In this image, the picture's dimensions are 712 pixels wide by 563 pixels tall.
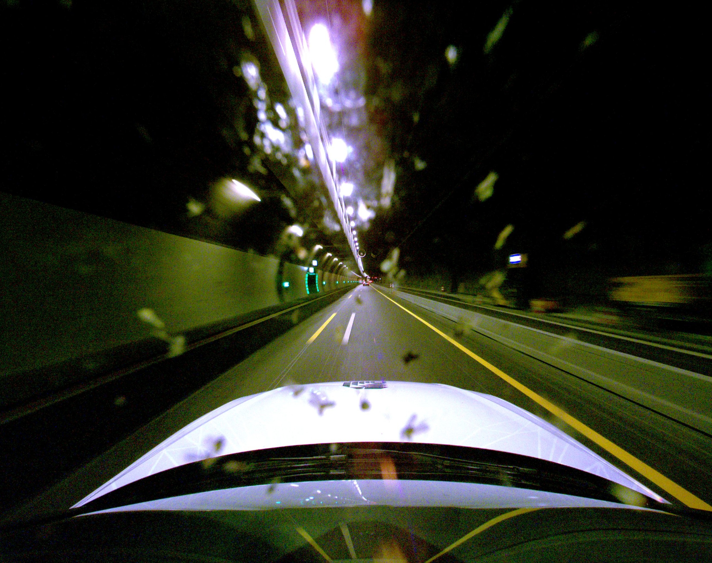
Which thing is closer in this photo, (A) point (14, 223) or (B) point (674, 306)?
(A) point (14, 223)

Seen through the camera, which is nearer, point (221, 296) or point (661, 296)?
point (661, 296)

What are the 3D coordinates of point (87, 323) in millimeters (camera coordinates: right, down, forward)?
(-5925, 938, 5764)

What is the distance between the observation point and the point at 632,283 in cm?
830

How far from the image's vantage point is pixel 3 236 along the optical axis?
4.46m

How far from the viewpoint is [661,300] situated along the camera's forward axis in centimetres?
761

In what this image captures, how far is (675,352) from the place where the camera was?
17.8 ft

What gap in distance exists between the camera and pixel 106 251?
6.26 metres

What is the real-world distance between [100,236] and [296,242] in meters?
14.1

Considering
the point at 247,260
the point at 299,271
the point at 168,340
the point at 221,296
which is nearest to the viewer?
the point at 168,340

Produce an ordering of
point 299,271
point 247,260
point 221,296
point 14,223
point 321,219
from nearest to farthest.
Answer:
point 14,223, point 221,296, point 247,260, point 321,219, point 299,271

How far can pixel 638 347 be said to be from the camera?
5.78 m

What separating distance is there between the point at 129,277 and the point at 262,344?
3.99 m

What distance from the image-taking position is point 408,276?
64510 millimetres

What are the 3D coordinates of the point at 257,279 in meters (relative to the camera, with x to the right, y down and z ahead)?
(-5.96, 0.00, 15.32)

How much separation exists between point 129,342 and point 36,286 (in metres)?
2.18

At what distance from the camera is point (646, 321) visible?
788 cm

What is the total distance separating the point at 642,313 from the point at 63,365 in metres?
14.2

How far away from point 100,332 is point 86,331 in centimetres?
31

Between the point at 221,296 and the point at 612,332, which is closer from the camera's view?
the point at 612,332

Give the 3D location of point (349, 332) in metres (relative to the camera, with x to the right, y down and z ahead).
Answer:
(-0.33, 1.52, 7.79)

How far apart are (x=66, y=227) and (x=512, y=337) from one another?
31.6ft

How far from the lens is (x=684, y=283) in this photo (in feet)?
23.1
